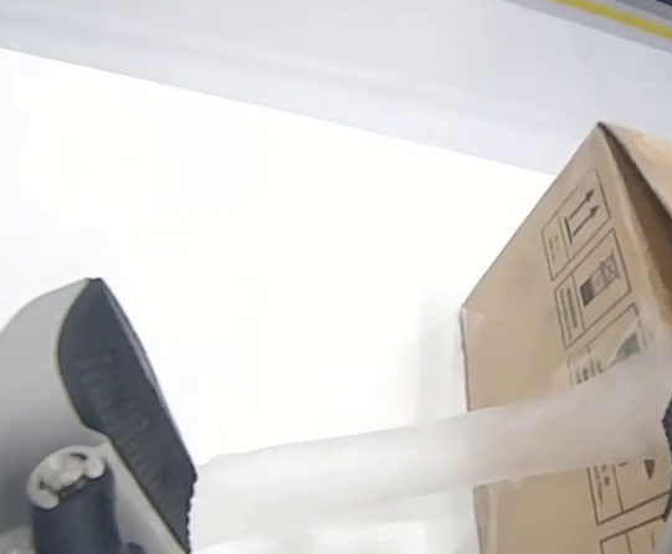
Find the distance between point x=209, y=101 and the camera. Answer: Roughly 44.3 cm
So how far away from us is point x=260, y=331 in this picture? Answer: Roughly 34.3 cm
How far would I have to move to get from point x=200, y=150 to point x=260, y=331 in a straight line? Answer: Roughly 14.3 cm
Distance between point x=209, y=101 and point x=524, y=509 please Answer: Roughly 34.5 cm
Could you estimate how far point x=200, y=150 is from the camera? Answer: Roughly 41.3 cm
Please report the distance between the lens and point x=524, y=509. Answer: Roughly 26.2 cm
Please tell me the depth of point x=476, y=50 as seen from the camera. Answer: Roughly 188.7 cm
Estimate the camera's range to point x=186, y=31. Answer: Roughly 152.6 cm
